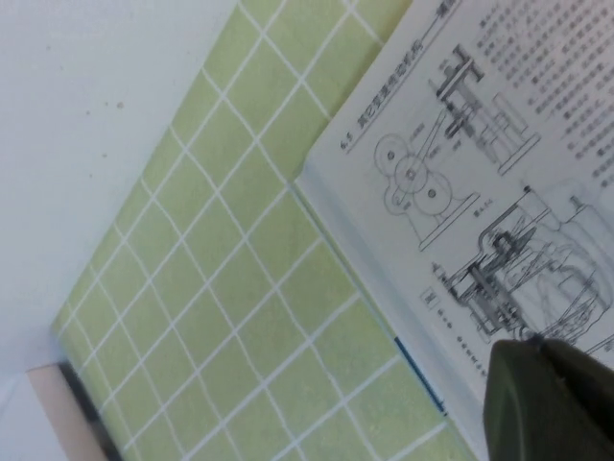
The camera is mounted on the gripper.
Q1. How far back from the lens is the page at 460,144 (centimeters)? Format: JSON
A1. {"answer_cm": 28.7}

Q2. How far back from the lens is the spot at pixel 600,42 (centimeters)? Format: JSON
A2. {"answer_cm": 24.2}

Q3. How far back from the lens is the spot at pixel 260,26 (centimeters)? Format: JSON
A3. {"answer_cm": 37.7}

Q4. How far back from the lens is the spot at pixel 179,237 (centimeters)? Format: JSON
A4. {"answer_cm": 42.6}

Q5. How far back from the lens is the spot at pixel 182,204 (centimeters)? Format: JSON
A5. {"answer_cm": 42.4}

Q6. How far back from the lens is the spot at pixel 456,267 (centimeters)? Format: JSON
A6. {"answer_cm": 29.3}

